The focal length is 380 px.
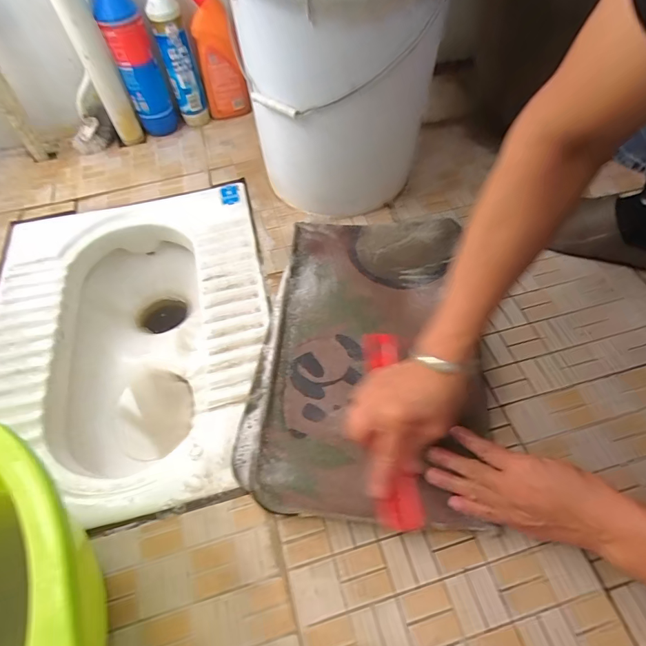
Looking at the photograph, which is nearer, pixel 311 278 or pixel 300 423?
pixel 300 423

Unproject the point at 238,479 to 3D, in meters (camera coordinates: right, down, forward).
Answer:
(-0.095, 0.178, 0.429)

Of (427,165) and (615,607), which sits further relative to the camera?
(427,165)

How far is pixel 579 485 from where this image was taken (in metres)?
0.336

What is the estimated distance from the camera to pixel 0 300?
1.929 ft

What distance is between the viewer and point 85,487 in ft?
1.409

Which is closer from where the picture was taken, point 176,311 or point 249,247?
point 249,247

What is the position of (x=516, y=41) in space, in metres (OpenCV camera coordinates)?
(0.271, -0.394, 0.553)

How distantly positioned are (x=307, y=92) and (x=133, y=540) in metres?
0.545

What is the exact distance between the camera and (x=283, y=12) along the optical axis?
1.318 ft

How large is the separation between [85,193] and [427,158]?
25.27 inches

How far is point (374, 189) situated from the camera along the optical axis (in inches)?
27.91

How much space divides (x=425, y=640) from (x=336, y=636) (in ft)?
0.275

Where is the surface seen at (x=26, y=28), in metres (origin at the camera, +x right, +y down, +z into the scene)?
(-0.513, -0.507, 0.680)

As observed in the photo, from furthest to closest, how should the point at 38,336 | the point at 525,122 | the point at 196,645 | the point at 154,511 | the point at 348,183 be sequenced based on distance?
the point at 348,183, the point at 38,336, the point at 154,511, the point at 196,645, the point at 525,122

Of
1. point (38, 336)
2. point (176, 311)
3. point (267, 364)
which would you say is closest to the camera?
point (267, 364)

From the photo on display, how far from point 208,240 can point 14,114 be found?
0.462 m

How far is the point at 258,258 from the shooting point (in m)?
0.618

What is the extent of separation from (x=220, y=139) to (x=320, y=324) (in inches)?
20.26

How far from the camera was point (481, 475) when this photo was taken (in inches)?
15.37

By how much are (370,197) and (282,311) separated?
31.7cm

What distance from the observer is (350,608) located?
364 millimetres

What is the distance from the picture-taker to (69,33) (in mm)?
651
